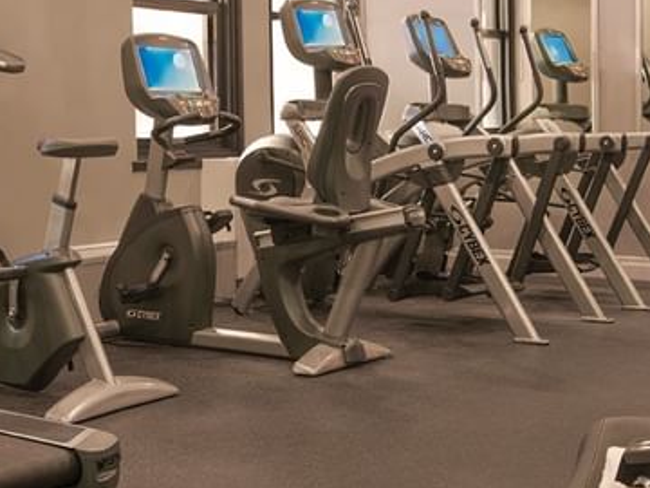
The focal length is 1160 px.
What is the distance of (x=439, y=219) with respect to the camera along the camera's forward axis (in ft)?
21.7

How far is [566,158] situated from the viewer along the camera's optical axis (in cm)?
612

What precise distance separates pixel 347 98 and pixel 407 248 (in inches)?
85.6

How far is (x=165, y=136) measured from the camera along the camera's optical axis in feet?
16.0

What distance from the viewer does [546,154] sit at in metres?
6.40

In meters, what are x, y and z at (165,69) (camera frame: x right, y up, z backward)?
(-0.68, 0.74, -4.88)

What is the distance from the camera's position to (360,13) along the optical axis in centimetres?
817

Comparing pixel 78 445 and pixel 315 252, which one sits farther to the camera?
pixel 315 252

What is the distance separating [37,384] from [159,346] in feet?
3.88

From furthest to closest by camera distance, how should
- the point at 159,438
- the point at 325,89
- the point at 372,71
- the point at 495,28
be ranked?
the point at 495,28
the point at 325,89
the point at 372,71
the point at 159,438

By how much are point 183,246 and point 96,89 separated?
1693mm

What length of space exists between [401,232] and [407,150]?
2.88 feet

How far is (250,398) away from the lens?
4122 mm

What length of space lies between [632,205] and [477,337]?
1.79 meters

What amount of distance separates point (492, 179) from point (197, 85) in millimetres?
1708

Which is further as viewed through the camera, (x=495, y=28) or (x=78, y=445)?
(x=495, y=28)

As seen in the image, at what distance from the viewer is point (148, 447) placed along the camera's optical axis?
11.4ft

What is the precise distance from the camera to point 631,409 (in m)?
3.97

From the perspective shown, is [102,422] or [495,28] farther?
[495,28]

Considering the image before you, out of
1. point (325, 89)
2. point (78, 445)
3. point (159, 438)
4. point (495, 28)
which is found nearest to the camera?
point (78, 445)

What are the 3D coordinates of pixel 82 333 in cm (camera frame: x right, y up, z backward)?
(-80, -30, -380)

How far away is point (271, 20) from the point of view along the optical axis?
7.42m

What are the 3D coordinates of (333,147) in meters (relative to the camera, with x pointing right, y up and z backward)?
(0.03, 0.38, -4.53)
